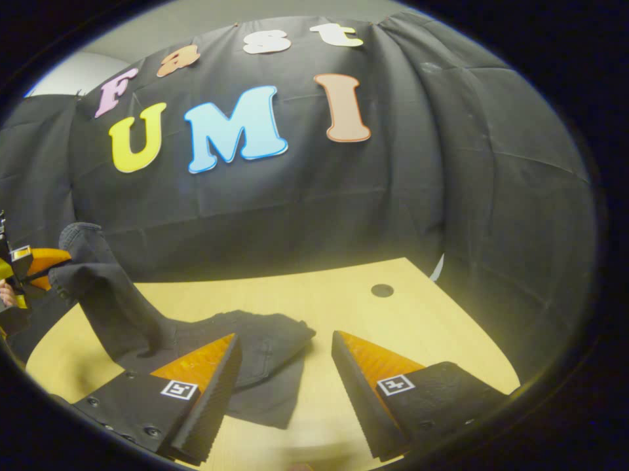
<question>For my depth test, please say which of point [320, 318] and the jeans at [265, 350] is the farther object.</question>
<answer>point [320, 318]</answer>
